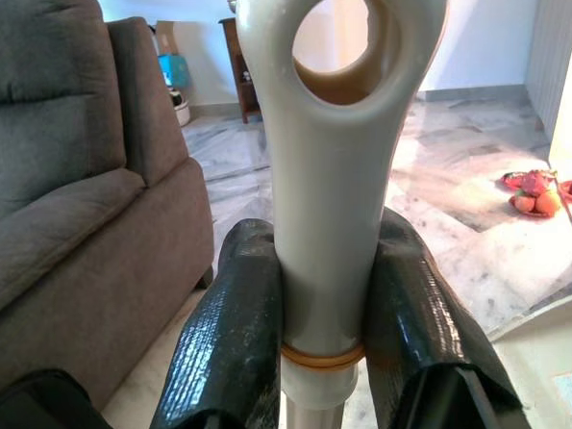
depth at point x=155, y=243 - 936 millimeters.
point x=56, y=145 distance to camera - 828 millimeters.
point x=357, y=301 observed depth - 81 millimeters.
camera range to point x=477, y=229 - 1307 millimeters.
